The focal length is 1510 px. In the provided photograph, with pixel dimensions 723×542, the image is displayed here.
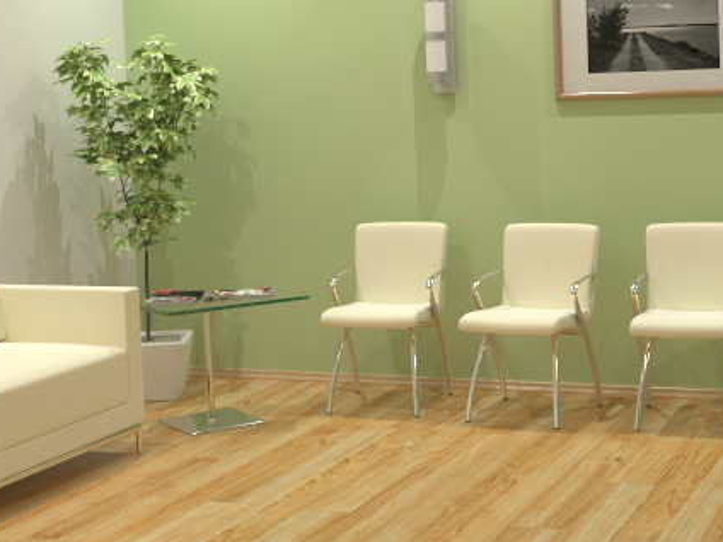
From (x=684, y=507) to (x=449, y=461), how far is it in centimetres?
117

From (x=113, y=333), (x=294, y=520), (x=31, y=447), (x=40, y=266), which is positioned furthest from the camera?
(x=40, y=266)

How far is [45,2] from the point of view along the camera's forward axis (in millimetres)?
7819

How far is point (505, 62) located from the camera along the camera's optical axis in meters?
7.60

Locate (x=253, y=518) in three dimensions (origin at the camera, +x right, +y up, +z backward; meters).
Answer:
(-0.40, -0.92, -5.74)

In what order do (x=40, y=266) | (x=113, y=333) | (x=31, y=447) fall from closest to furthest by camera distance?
(x=31, y=447) < (x=113, y=333) < (x=40, y=266)

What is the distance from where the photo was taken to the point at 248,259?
27.4 ft

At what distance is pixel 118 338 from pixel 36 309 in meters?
0.44

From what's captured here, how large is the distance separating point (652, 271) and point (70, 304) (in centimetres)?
271

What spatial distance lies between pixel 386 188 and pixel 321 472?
207 cm

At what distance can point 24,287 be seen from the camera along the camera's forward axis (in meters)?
6.92

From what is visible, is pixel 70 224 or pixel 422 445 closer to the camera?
pixel 422 445

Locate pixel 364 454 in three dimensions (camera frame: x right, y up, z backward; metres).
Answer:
(0.01, -0.79, -6.64)

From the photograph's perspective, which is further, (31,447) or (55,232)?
(55,232)

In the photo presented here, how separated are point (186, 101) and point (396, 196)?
1.20 m

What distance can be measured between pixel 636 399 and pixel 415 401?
1109mm

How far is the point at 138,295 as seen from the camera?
6768mm

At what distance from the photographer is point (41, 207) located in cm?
785

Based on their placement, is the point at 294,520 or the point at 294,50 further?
the point at 294,50

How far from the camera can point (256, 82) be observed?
819cm

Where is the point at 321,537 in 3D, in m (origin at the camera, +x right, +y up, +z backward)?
(-0.14, -0.94, -5.47)

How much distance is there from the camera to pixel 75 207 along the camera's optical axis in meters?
8.12

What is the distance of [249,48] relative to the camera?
819 cm
